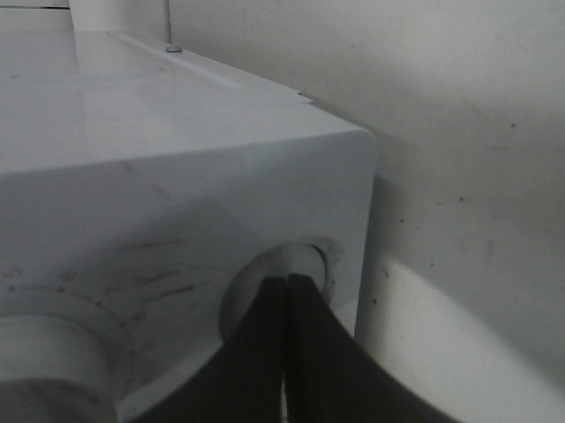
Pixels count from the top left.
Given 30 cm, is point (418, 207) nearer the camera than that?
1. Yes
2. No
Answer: 1
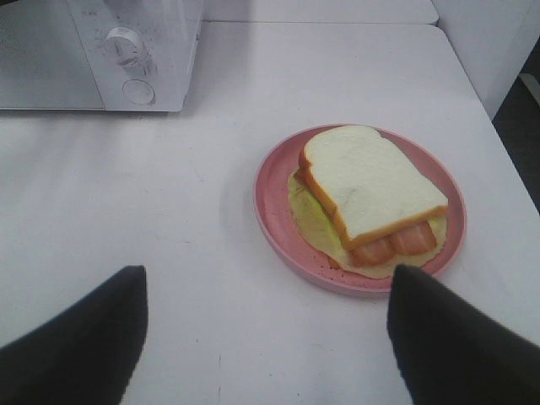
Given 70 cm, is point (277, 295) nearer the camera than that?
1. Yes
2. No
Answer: 1
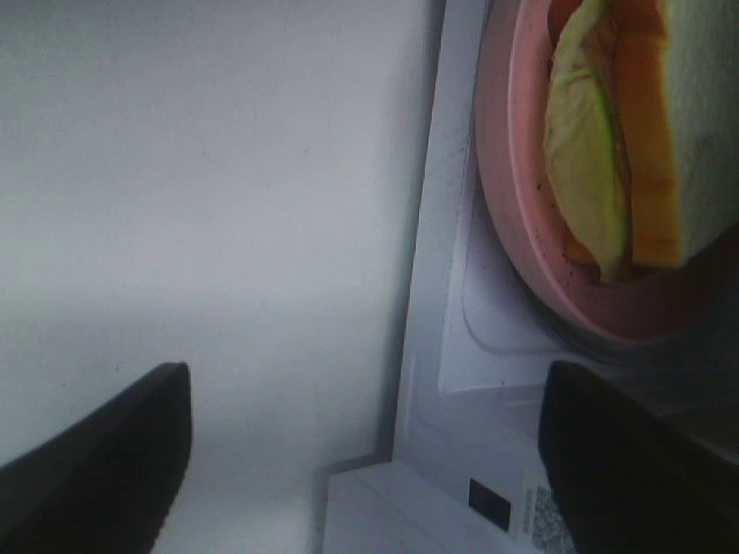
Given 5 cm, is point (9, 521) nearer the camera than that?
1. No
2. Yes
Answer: 1
